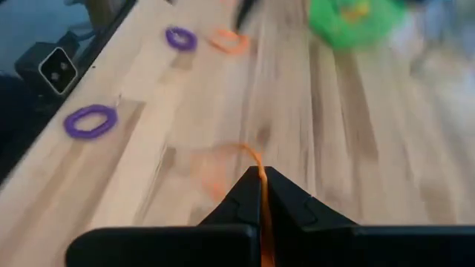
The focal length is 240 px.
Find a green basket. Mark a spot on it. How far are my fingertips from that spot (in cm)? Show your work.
Where the fingertips would meet: at (265, 174), depth ≈ 10.9 cm
Green basket: at (345, 34), depth ≈ 39.0 cm
Forward = object depth - fingertip depth = 39.0 - 10.9 = 28.1 cm
Right of the fingertips ≈ 15.7 cm
Down from the fingertips ≈ -18.0 cm
Straight-line distance = sqrt(forward^2 + right^2 + down^2) = sqrt(28.1^2 + 15.7^2 + (-18.0)^2) = 36.9 cm
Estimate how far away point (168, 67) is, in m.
0.347
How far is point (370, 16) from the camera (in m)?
0.464
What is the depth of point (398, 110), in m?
0.362
